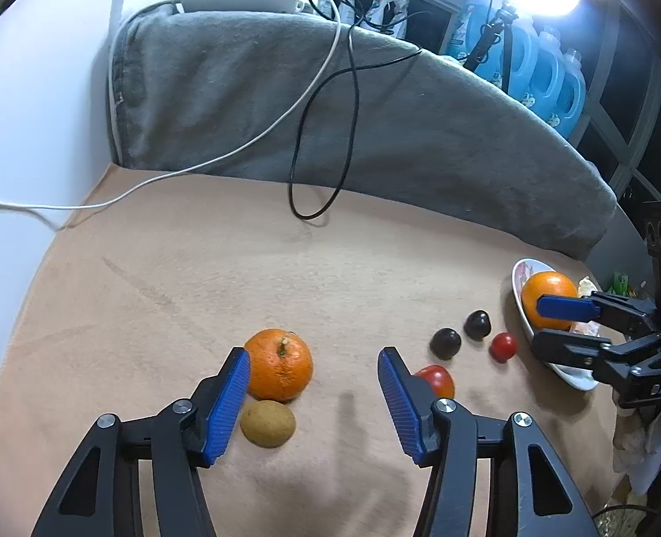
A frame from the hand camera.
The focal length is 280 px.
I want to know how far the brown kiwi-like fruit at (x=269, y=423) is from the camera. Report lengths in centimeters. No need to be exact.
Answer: 11 centimeters
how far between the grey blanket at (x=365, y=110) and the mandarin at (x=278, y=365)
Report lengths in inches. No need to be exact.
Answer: 10 inches
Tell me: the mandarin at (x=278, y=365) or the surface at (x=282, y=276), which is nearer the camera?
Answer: the mandarin at (x=278, y=365)
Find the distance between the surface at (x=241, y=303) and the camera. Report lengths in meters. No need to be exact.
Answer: 0.18 meters
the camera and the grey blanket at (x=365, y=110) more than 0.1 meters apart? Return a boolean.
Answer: true
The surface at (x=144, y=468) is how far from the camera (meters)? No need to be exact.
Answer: 0.09 meters
